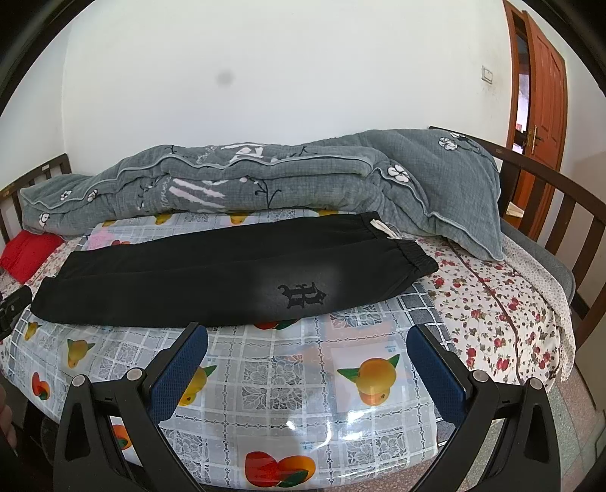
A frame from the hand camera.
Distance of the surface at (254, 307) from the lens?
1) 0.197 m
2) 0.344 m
2)
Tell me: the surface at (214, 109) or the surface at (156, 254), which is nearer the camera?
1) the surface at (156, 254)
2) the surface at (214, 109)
1)
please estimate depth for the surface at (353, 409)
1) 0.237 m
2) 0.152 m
1)
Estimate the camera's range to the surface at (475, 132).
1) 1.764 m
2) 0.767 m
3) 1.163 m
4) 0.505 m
2)
